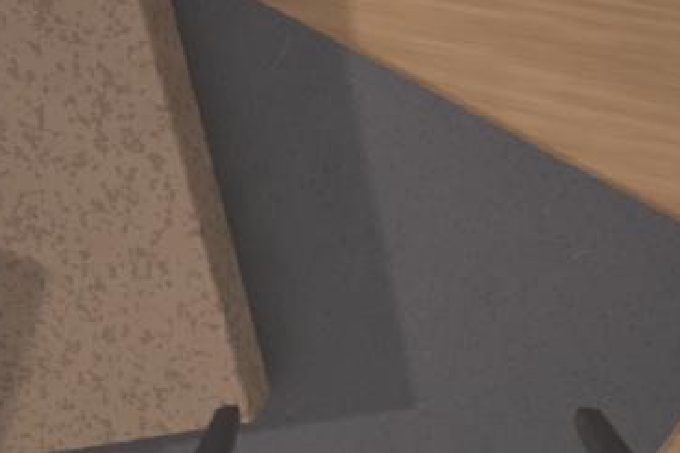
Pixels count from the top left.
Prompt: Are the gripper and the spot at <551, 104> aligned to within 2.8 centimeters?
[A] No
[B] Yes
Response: [A] No

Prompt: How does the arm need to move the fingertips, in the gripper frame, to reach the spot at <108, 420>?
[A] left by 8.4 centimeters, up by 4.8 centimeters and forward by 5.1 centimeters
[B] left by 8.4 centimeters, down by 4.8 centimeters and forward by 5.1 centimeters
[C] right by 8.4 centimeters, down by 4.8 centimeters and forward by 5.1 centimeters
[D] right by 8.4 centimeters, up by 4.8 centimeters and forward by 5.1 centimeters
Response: [B] left by 8.4 centimeters, down by 4.8 centimeters and forward by 5.1 centimeters

